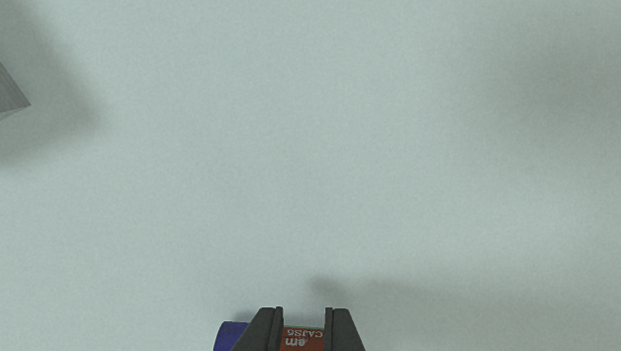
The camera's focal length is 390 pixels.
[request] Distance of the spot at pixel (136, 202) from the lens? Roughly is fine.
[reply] The distance from the camera to the spot at pixel (136, 202) is 137 mm.
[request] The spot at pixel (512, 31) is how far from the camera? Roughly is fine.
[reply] The depth at the spot at pixel (512, 31) is 111 mm.
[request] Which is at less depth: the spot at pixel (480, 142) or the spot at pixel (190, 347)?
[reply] Checking the spot at pixel (480, 142) against the spot at pixel (190, 347), the one with less depth is the spot at pixel (480, 142).
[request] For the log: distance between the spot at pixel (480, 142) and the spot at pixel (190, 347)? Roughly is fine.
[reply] A straight line from the spot at pixel (480, 142) to the spot at pixel (190, 347) would be 135 mm long.
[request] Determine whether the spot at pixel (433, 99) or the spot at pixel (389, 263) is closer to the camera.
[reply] The spot at pixel (433, 99) and the spot at pixel (389, 263) differ in depth, and the closer of them is the spot at pixel (433, 99).
